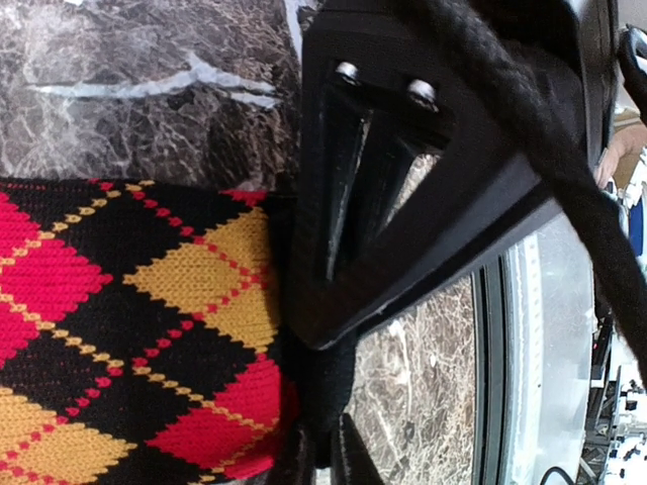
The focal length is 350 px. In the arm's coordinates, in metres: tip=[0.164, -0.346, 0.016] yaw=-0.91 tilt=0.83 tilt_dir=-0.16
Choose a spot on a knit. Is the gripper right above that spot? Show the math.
Knit: pixel (143, 376)
Going straight down, the gripper lands at: (308, 420)
Gap right in the image ≈ -0.049 m
Gap up in the image ≈ 0.023 m
Image right, in the arm's axes = (cos(yaw), sin(yaw)) = (cos(-0.91), sin(-0.91)) = (0.614, -0.790)
Image up, in the arm's axes = (-sin(yaw), cos(yaw)) = (0.790, 0.614)
Move = gap right * image right + gap up * image up = -0.049 * (0.614, -0.790) + 0.023 * (0.790, 0.614) = (-0.012, 0.053) m
Goal = tip + move = (0.164, -0.346) + (-0.012, 0.053) = (0.152, -0.293) m
Length of the move = sqrt((-0.012)^2 + 0.053^2) = 0.054 m
Lined up (within 0.02 m)? 0.054 >= 0.02, so no
